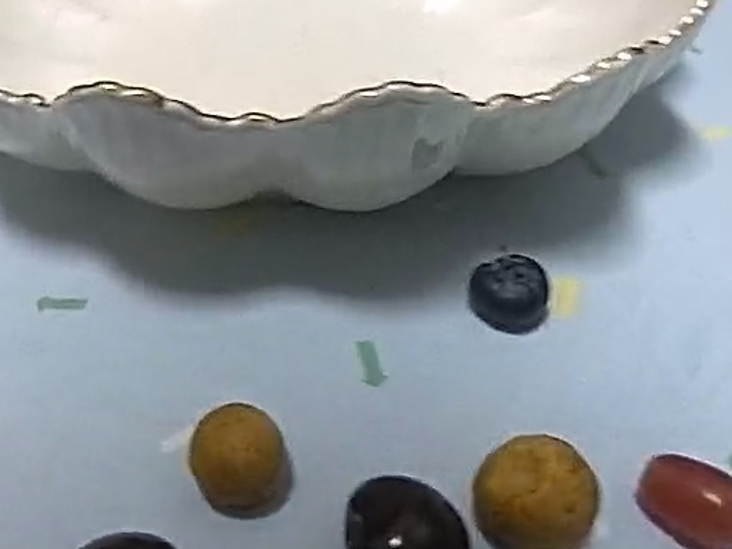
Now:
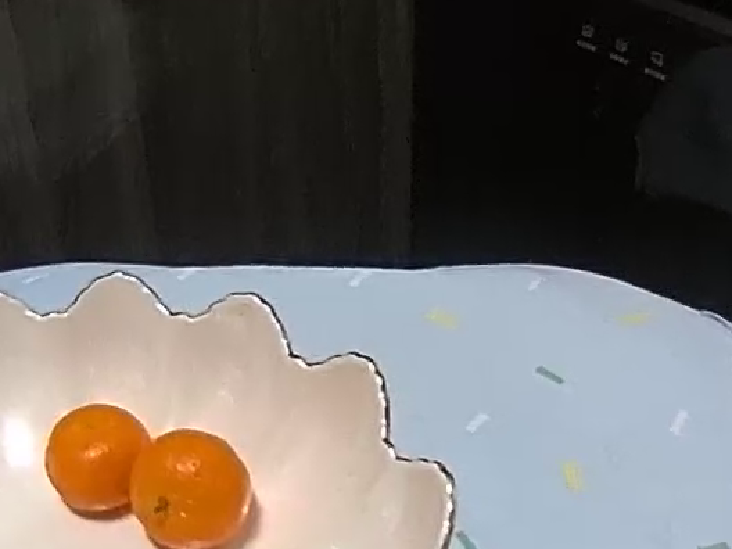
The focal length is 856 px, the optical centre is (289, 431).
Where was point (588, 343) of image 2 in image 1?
out of view
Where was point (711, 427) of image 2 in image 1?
out of view
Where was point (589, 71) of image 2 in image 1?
out of view
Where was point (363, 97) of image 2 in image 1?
out of view
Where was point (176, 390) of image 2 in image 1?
out of view
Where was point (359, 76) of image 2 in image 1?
out of view
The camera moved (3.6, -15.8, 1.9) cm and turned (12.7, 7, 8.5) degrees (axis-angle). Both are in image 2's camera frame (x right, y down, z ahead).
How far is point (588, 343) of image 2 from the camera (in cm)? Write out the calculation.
In image 1: out of view, so can't triangulate
Depth by eye ≈ 41.4 cm
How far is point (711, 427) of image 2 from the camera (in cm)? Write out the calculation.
In image 1: out of view, so can't triangulate
Depth by eye ≈ 36.1 cm
